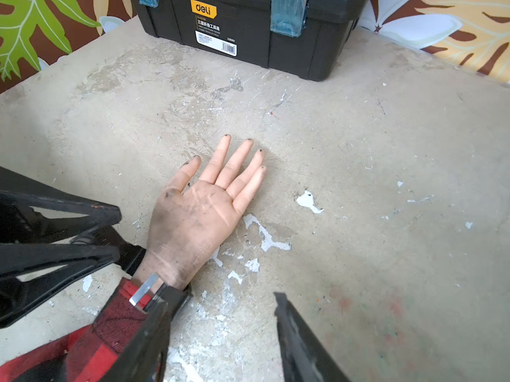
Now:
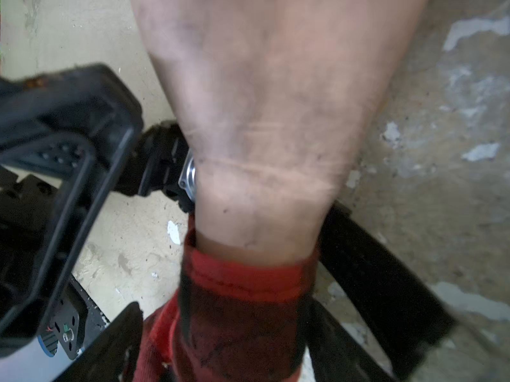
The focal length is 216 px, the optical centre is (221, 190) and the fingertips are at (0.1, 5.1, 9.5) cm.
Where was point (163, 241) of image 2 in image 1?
[76, 286]
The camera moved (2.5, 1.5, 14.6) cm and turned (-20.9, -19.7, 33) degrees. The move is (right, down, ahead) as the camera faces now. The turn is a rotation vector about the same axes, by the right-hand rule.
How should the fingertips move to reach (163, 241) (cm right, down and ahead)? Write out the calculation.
Same point in image 1: (76, 286)
Lens distortion: small, but non-square pixels can throw off triangulation
Depth ≈ 17.0 cm
Right of the camera ≈ -4.5 cm
Down from the camera ≈ 3.7 cm
Offset = (right, down, depth) - fingertips = (-4.5, 3.7, 17.0) - (0.1, 5.1, 9.5) = (-4.6, -1.4, 7.5) cm
Between the fingers? no
